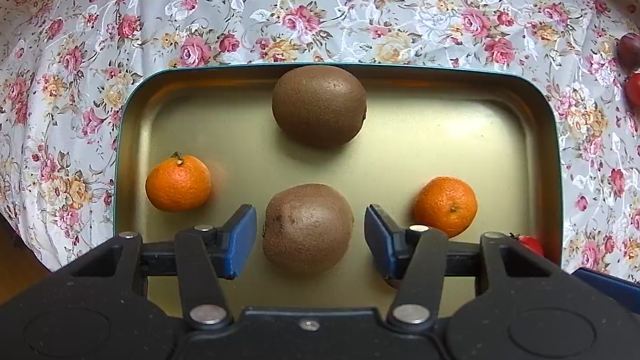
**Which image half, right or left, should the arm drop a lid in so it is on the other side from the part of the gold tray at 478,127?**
left

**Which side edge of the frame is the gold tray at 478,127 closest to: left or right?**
right

